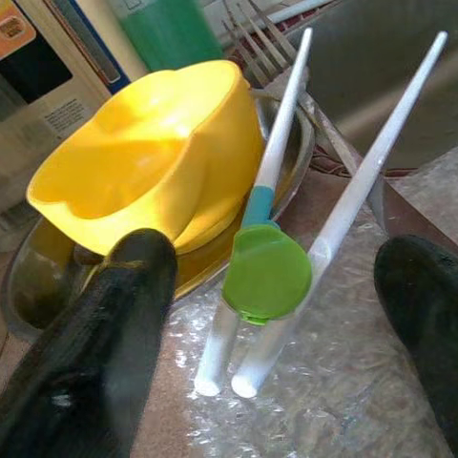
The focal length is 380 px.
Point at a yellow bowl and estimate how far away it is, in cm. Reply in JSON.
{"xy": [152, 158], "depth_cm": 22.1}
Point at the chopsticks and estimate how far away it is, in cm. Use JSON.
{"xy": [275, 239], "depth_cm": 10.5}
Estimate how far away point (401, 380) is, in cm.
9.1
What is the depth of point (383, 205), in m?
0.127
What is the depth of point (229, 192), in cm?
14.9
